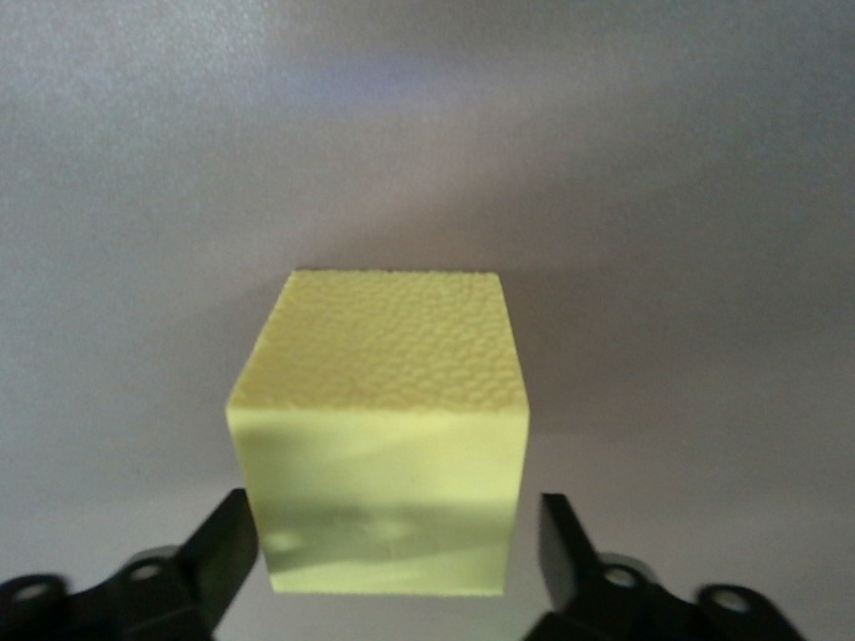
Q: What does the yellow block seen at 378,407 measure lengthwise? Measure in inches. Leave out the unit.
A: 3.3
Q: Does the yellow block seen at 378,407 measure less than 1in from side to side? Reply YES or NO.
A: NO
